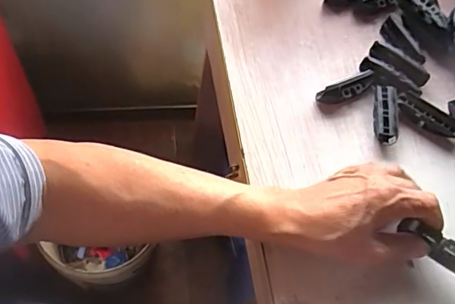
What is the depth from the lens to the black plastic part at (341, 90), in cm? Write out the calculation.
Edge pixels: (316, 102), (374, 79)
True span parallel to the image plane: about 6.7 cm
Apparent span = sqrt((374 - 316)^2 + (102 - 79)^2) = 62 px
Focal length: about 450 px
Distance from the camera = focal length * true span / apparent span = 450 * 6.7 / 62 = 48.6 cm
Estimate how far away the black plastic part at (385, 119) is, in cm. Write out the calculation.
Edge pixels: (386, 85), (385, 147)
True span parallel to the image plane: about 6.5 cm
Apparent span = sqrt((386 - 385)^2 + (147 - 85)^2) = 62 px
Distance from the camera = focal length * true span / apparent span = 450 * 6.5 / 62 = 47.2 cm
